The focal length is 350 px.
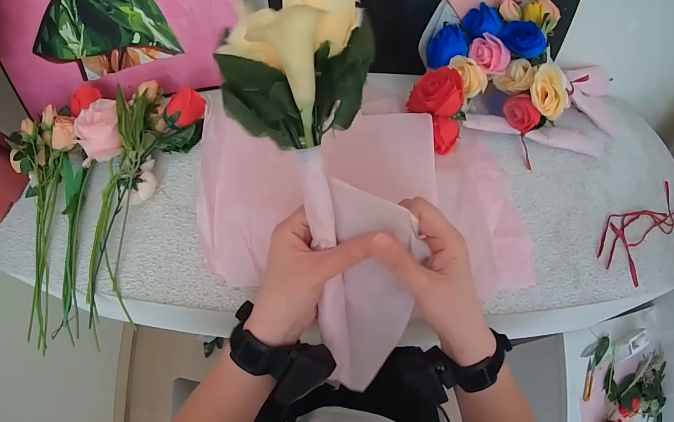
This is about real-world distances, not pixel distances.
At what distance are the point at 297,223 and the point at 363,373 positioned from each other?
7.04 inches

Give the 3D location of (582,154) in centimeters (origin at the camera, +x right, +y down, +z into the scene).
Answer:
(40.3, -8.6, 46.5)

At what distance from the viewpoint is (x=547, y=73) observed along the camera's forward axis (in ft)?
1.25

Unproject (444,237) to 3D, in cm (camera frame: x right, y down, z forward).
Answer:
(8.1, 2.0, 25.4)

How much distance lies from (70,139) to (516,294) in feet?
1.97

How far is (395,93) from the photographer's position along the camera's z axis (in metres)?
0.48

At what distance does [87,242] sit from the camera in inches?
14.85

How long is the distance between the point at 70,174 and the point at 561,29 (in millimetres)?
751

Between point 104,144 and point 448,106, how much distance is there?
43.4 centimetres

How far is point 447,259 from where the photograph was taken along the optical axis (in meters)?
0.26

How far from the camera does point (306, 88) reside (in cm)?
22.3

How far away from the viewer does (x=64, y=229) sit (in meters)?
0.38

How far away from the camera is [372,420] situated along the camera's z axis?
464 millimetres

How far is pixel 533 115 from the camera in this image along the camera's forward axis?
40.9 cm

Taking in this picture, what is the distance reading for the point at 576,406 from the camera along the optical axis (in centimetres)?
56.5

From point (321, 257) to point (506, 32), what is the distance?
0.37 m

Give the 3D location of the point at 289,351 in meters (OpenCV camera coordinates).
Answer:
(-0.040, 0.124, 0.292)

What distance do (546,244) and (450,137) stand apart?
18.7 centimetres
